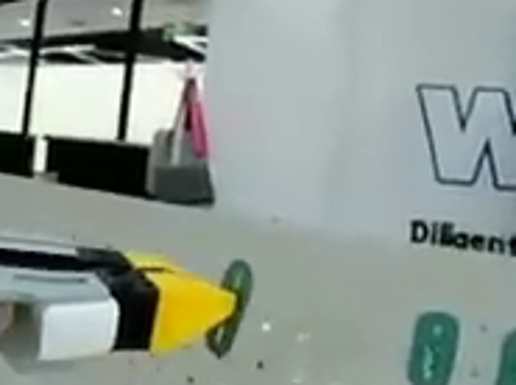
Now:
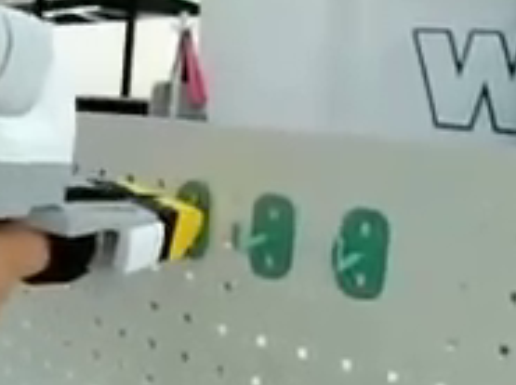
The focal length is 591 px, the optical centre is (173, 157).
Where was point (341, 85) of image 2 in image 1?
[344, 138]
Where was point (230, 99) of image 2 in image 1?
[232, 150]
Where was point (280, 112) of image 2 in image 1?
[283, 165]
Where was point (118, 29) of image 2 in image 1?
[115, 71]
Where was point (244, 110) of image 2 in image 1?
[246, 162]
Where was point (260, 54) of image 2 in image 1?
[265, 105]
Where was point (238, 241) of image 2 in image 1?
[397, 356]
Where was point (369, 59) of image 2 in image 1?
[373, 114]
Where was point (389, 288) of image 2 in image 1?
out of view
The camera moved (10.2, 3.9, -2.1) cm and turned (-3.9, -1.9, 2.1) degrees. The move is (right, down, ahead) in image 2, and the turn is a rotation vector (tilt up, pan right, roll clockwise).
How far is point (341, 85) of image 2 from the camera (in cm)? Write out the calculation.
Match in image 1: (344, 138)
Lens distortion: too large to triangulate
Depth by eye: about 272.2 cm
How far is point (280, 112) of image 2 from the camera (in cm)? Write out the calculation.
Match in image 1: (283, 165)
Lens distortion: small
Without the rotation = (283, 165) rotated by (3.9, 1.9, -2.1) degrees = (303, 120)
Shift in x = 303 - 280 = 23 px
Pixels from centre = 303 - 173 = 130 px
Depth = (focal length * move right - pixels from centre * move ahead) / shift = (591 * 10.2 - 130 * (-2.1)) / 23 = (6028.2 - (-273)) / 23 = 6301.2 / 23 = 274.0 cm
